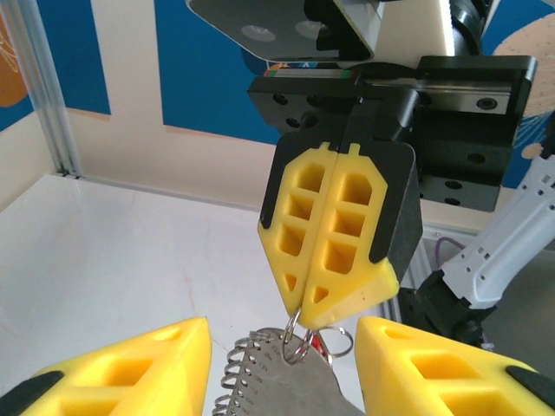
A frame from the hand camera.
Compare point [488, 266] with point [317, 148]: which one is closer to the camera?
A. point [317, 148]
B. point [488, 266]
A. point [317, 148]
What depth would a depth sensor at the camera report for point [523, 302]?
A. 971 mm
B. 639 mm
B. 639 mm
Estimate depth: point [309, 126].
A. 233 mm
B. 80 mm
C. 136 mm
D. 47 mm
C. 136 mm
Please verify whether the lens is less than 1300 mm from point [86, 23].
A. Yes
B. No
A. Yes
